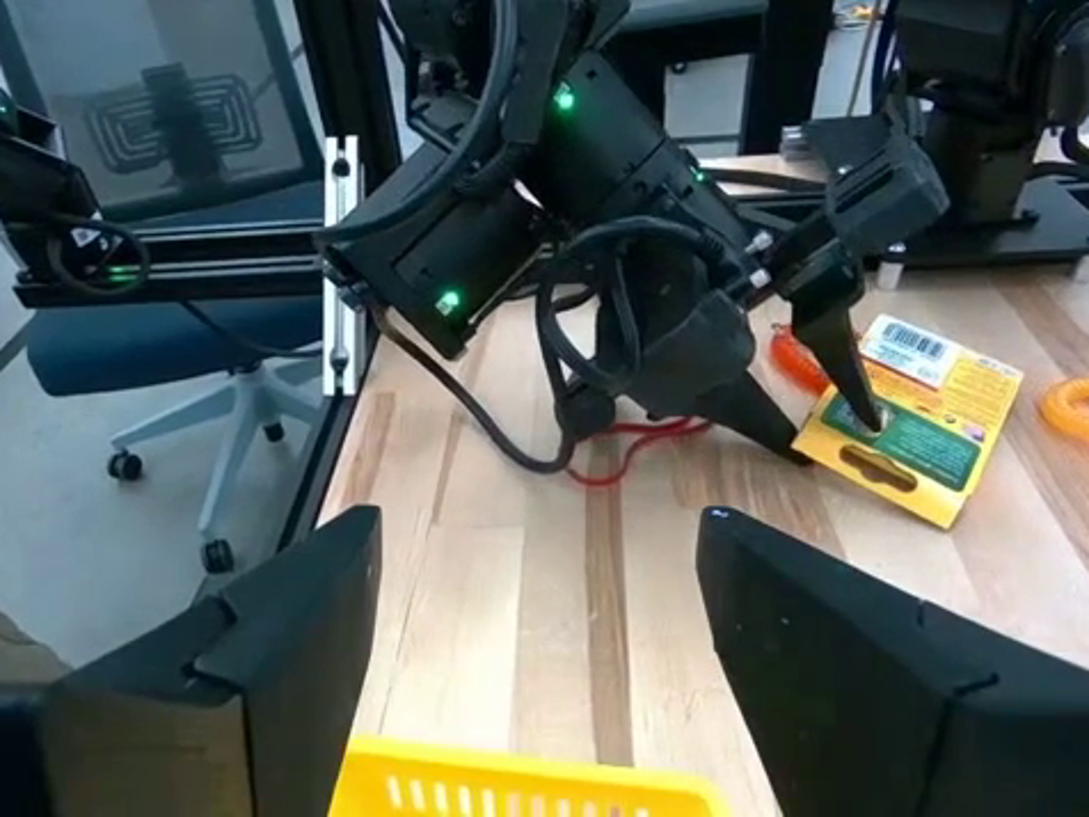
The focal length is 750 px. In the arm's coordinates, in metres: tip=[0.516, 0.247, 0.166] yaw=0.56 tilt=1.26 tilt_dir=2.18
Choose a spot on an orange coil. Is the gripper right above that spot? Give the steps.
Orange coil: pixel (1071, 419)
Where the gripper would land: below the picture
Gap right in the picture ≈ 0.243 m
Gap up in the picture ≈ 0.186 m
Picture right, in the arm's axes = (cos(yaw), sin(yaw)) = (cos(0.56), sin(0.56)) = (0.847, 0.531)
Picture up, in the arm's axes = (-sin(yaw), cos(yaw)) = (-0.531, 0.847)
Move = gap right × picture right + gap up × picture up = 0.243 × (0.847, 0.531) + 0.186 × (-0.531, 0.847) = (0.107, 0.287) m
New position = tip + move = (0.516, 0.247) + (0.107, 0.287) = (0.623, 0.534) m
Distance to move = √(0.107² + 0.287²) = 0.306 m
Lined up (within 0.02 m)? 0.306 ≥ 0.02, so no
